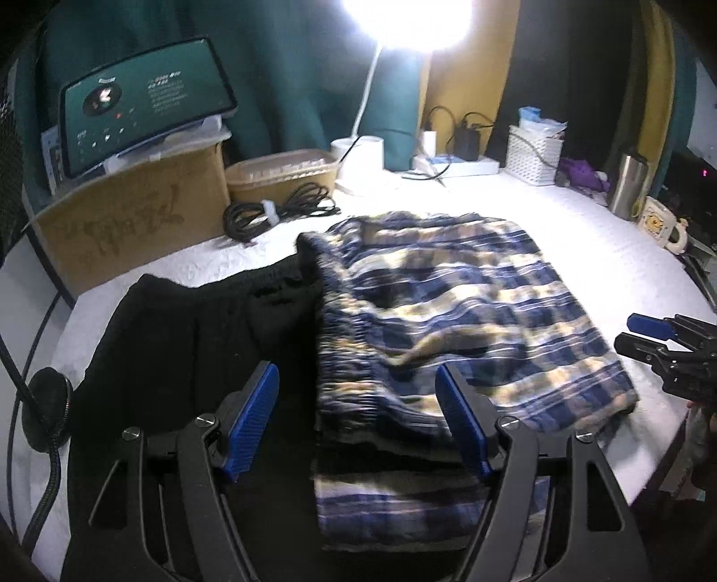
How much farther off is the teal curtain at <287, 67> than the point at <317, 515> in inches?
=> Depth difference is 7.2 inches.
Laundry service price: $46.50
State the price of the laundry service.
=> $46.50
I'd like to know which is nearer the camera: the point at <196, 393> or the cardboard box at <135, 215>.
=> The point at <196, 393> sits closer.
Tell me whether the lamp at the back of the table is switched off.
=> No, the lamp is lit.
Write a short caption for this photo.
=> Robot grippers facing clothes on a table
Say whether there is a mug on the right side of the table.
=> Yes, there is a mug on the right side.
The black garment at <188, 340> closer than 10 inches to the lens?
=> yes
